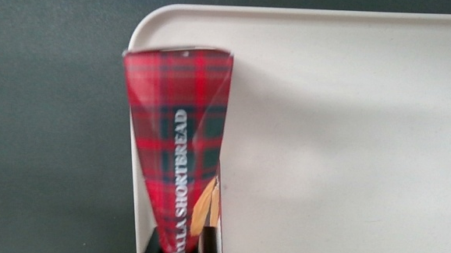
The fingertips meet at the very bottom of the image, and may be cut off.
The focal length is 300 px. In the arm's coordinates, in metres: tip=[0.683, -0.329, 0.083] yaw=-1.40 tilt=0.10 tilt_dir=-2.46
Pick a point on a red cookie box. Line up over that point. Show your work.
Red cookie box: pixel (178, 147)
Where the gripper would land: (182, 240)
Error right in the picture ≈ 0.001 m
Error up in the picture ≈ 0.063 m
Picture right, in the arm's axes = (cos(yaw), sin(yaw)) = (cos(-1.40), sin(-1.40)) = (0.170, -0.985)
Picture up, in the arm's axes = (-sin(yaw), cos(yaw)) = (0.985, 0.170)
Move = error right × picture right + error up × picture up = 0.001 × (0.170, -0.985) + 0.063 × (0.985, 0.170) = (0.062, 0.010) m
Target = tip + move = (0.683, -0.329) + (0.062, 0.010) = (0.745, -0.319) m
Distance to move = √(0.062² + 0.010²) = 0.063 m
Lined up before the move (within 0.02 m)? 0.063 ≥ 0.02, so no
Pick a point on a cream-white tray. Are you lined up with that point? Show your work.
Cream-white tray: pixel (327, 147)
Where the gripper would land: (182, 240)
Error right in the picture ≈ 0.111 m
Error up in the picture ≈ 0.030 m
Picture right, in the arm's axes = (cos(yaw), sin(yaw)) = (cos(-1.40), sin(-1.40)) = (0.170, -0.985)
Picture up, in the arm's axes = (-sin(yaw), cos(yaw)) = (0.985, 0.170)
Move = error right × picture right + error up × picture up = 0.111 × (0.170, -0.985) + 0.030 × (0.985, 0.170) = (0.048, -0.104) m
Target = tip + move = (0.683, -0.329) + (0.048, -0.104) = (0.731, -0.433) m
Distance to move = √(0.048² + (-0.104)²) = 0.115 m
Lined up (within 0.02 m)? 0.115 ≥ 0.02, so no
